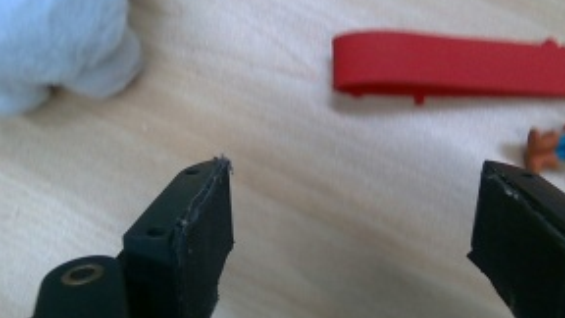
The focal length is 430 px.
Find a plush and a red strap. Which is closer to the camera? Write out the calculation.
Plush: at (18, 2), depth ≈ 9.2 cm
Red strap: at (391, 61), depth ≈ 12.5 cm
Comparison: 9.2 < 12.5
Answer: plush
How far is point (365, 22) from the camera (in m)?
0.143
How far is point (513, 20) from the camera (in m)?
0.145
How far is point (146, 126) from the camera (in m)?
0.135
